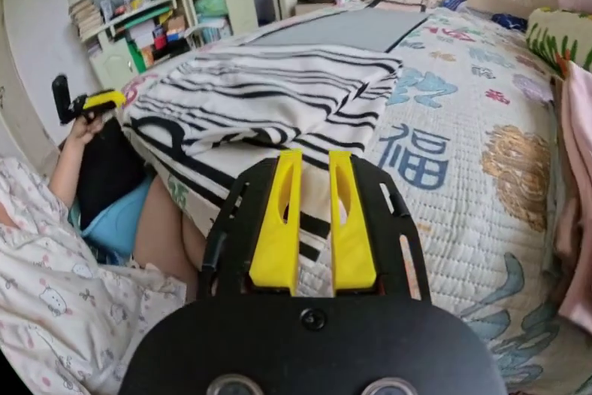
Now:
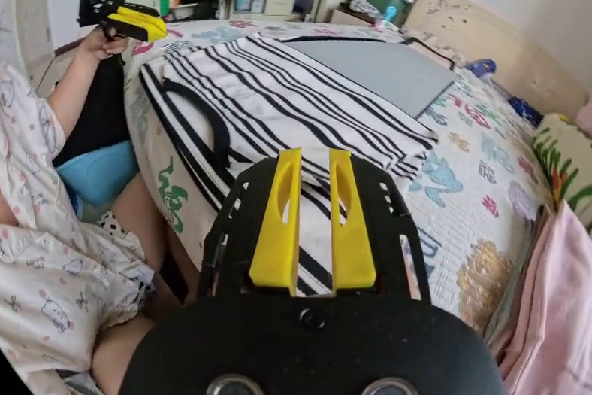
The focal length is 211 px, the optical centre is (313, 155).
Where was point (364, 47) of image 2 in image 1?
[326, 21]
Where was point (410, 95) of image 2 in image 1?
[377, 37]
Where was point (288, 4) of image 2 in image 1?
[253, 19]
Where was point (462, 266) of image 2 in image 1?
[484, 154]
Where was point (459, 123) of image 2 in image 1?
[439, 44]
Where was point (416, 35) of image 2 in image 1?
out of view
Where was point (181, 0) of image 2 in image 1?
[154, 57]
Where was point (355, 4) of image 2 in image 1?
out of view
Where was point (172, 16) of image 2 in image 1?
hidden
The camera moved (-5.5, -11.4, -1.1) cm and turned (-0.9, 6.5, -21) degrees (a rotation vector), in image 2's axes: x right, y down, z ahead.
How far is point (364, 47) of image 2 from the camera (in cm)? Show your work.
Same point in image 1: (326, 21)
Lens distortion: too large to triangulate
Depth by eye ≈ 103.2 cm
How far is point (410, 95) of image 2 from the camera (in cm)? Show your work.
Same point in image 1: (377, 37)
Lens distortion: too large to triangulate
Depth by eye ≈ 69.4 cm
